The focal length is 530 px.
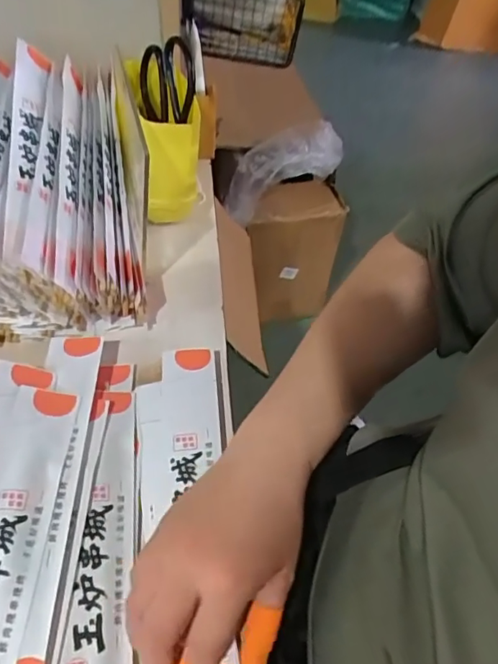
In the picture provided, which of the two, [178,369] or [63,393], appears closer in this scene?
[63,393]

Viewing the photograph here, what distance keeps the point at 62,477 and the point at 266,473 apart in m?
0.144

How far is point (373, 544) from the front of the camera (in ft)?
1.065

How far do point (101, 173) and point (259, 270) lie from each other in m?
0.627

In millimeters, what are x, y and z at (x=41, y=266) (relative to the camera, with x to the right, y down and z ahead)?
(-161, -50, 410)

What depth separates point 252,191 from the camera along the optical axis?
3.026 feet

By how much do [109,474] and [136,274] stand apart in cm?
17.9

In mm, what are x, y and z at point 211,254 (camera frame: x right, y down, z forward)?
(-39, -81, 557)

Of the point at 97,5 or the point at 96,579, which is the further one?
the point at 97,5

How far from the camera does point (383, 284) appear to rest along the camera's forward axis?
375mm

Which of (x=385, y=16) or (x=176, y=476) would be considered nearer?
(x=176, y=476)

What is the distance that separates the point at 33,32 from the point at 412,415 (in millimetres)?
565

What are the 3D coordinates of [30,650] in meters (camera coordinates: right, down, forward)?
(-0.123, 0.180, 0.299)

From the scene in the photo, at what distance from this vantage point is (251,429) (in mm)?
357

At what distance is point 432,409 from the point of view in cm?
46.7

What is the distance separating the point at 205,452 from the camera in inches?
15.70

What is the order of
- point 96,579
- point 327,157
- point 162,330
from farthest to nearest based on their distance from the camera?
point 327,157
point 162,330
point 96,579

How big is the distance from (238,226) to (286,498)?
0.692 metres

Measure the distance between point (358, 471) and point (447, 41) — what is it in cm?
217.5

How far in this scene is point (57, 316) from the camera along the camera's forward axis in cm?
45.5

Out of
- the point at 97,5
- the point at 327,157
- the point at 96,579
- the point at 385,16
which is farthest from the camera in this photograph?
the point at 385,16

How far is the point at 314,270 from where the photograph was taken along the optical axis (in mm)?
1173

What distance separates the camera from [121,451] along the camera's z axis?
0.399m
